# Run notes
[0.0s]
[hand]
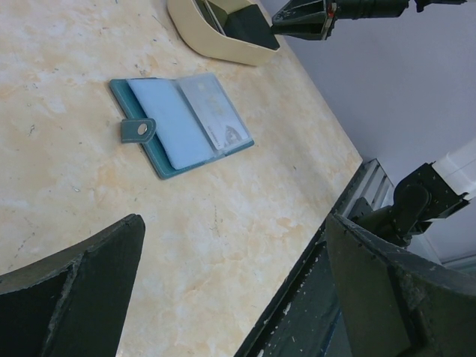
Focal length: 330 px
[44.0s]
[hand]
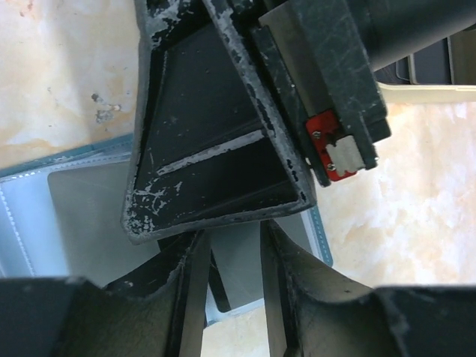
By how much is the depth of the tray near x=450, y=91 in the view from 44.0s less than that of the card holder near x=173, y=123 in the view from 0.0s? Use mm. 138 mm
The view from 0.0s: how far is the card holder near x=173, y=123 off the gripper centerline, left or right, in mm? left: 58 mm
